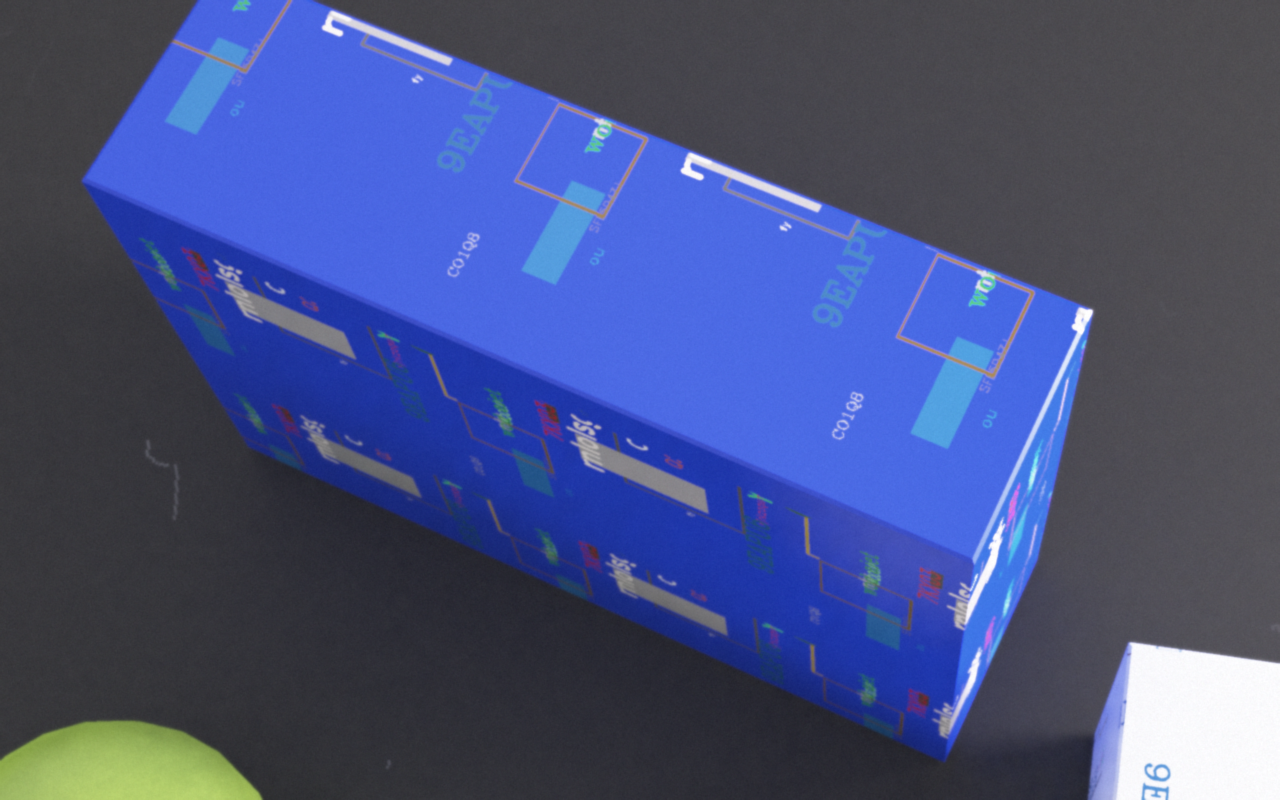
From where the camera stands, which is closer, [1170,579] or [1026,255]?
[1170,579]

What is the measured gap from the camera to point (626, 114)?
2.186 feet

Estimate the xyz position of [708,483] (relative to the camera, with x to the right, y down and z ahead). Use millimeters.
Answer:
(14, 17, 478)

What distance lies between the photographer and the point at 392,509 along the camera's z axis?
2.037ft

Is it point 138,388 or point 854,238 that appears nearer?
point 854,238

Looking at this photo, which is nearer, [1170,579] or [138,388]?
[1170,579]

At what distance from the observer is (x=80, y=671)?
0.614 m

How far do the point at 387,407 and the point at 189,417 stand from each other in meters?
0.121

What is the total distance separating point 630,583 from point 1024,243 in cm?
15.4

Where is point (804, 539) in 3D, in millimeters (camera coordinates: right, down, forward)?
(34, 29, 481)

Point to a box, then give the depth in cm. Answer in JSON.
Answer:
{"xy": [602, 355], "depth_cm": 46.9}

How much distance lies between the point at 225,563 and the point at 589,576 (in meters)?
0.104

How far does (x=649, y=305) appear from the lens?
0.473 m

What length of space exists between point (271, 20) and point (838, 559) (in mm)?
169

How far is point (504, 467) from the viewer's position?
0.537 meters

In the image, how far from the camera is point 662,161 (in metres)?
0.486

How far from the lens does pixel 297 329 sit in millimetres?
518

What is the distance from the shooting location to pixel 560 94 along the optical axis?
0.671 meters
